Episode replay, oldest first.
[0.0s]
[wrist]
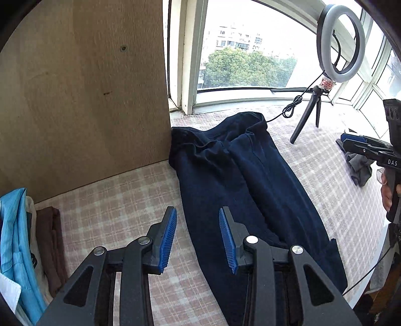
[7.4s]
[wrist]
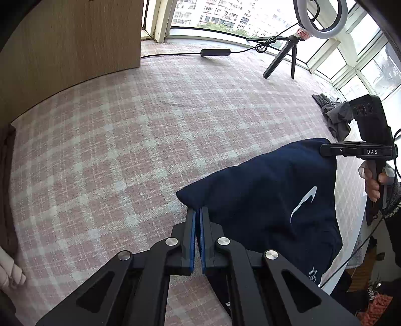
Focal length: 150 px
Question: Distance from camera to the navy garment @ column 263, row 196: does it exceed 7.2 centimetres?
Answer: yes

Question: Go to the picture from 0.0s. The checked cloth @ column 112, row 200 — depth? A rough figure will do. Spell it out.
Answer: twenty-three centimetres

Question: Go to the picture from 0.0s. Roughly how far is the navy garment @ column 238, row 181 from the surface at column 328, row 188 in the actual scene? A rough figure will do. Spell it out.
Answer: twenty-seven centimetres

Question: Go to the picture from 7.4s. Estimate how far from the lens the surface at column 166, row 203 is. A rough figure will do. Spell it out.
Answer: sixteen centimetres

